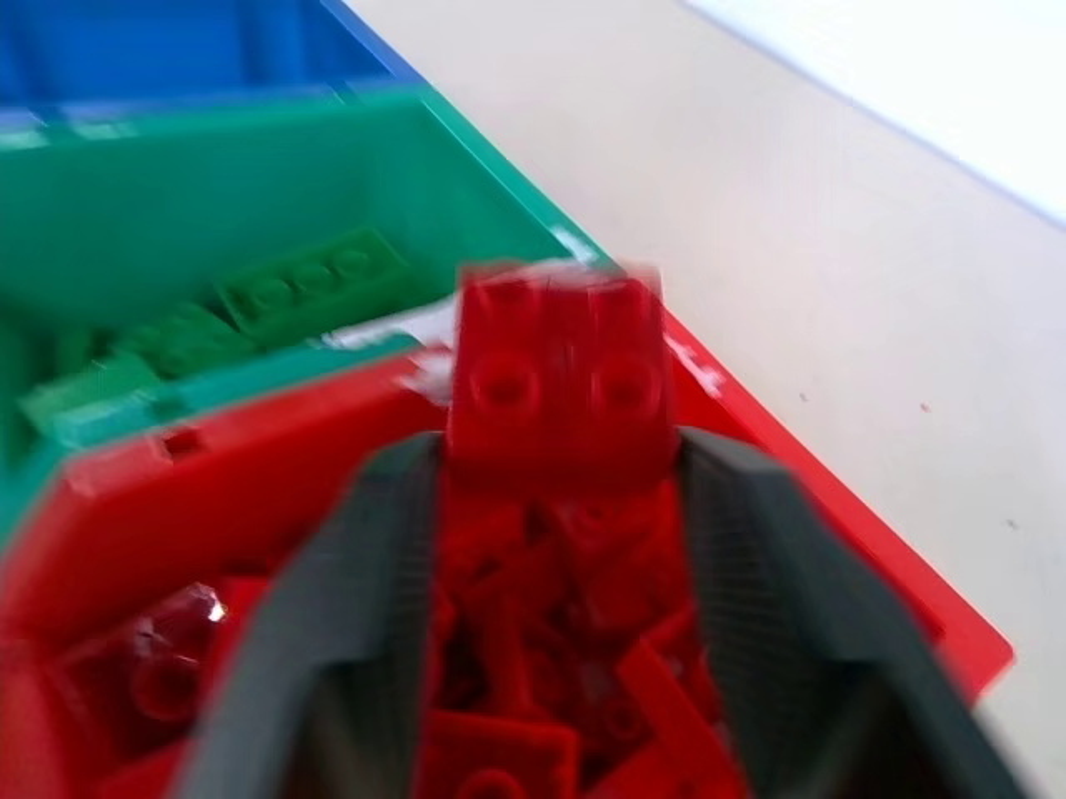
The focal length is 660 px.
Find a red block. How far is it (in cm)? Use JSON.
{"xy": [562, 392], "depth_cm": 9.4}
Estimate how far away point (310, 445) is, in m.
0.13
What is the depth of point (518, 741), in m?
0.12
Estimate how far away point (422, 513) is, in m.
0.08
